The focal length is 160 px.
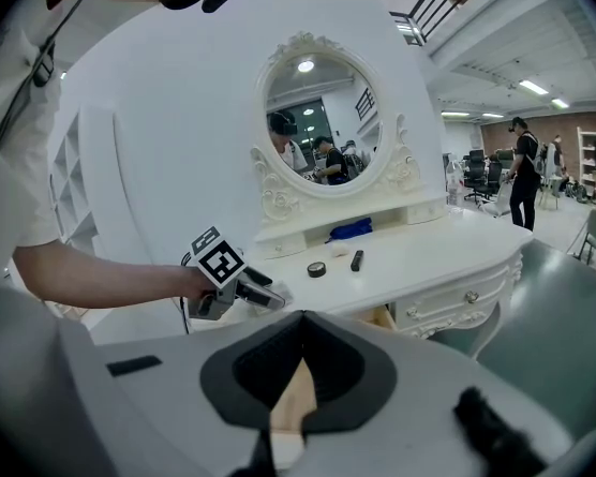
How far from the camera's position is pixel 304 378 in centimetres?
28.0

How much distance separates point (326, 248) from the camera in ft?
1.817

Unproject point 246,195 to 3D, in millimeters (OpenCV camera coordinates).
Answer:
(-225, -184, 667)

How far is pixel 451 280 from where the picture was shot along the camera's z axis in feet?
0.822

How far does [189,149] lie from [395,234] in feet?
3.057

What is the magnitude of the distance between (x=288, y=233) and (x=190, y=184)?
1.804 ft

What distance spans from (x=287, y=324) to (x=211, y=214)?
2.487 feet

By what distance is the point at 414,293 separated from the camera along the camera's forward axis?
272mm

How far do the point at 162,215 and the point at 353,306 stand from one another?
98.7 centimetres

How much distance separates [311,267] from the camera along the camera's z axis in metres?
0.422

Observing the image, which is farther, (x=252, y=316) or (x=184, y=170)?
(x=184, y=170)

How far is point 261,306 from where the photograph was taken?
0.296m

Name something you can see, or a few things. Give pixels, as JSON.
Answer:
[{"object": "oval mirror", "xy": [316, 120]}]

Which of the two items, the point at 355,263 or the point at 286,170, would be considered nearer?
the point at 355,263

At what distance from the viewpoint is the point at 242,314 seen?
0.343m

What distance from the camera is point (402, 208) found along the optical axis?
0.529 m

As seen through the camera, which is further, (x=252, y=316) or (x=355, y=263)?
(x=355, y=263)

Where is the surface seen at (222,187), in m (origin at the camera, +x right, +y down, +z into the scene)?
(-0.337, -0.226, 0.664)
